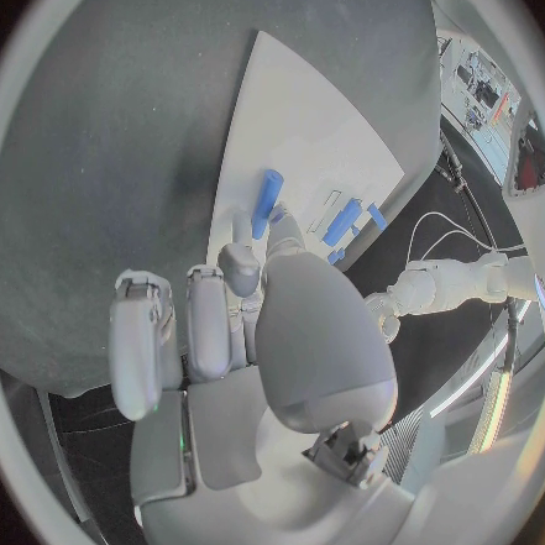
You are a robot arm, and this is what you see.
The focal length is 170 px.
The peg at (267, 200) — depth?

I'd estimate 12.3 cm.

Determine whether point (177, 216) or point (328, 197) is closer to the camera.

It looks like point (177, 216) is nearer.

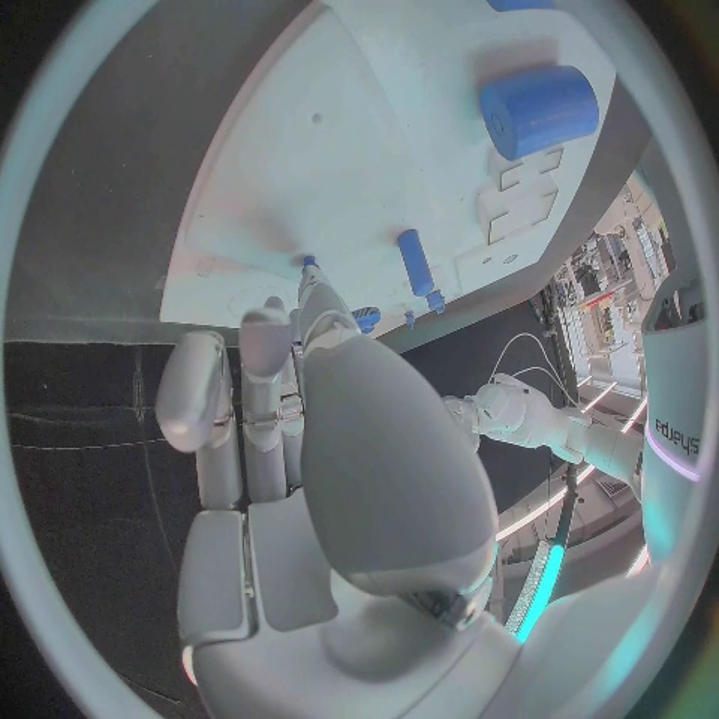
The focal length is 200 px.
Point (274, 201) — depth?

I'd estimate 9.6 cm.

Determine whether point (241, 283) or point (231, 238) is closer to the camera.

It looks like point (231, 238) is nearer.

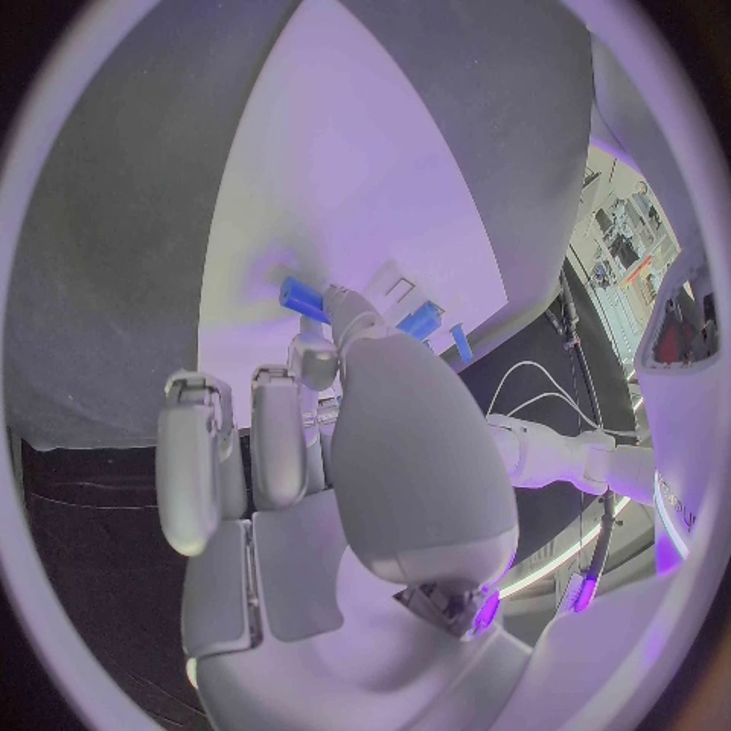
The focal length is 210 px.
Point (372, 134) — depth?

I'd estimate 6.7 cm.

Determine whether point (200, 242) or point (262, 270) is closer to the camera.

It looks like point (200, 242) is nearer.

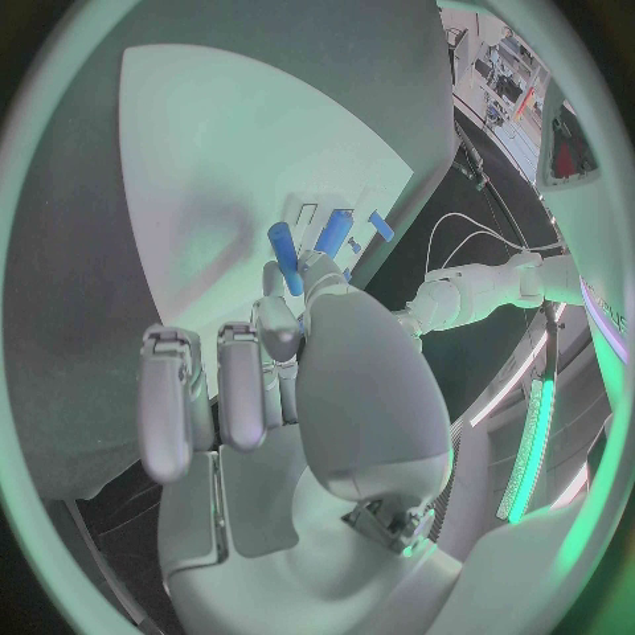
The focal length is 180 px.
Point (422, 156) — depth?

I'd estimate 24.1 cm.

Determine whether point (183, 147) or point (207, 291) is closer to the camera.

It looks like point (183, 147) is nearer.

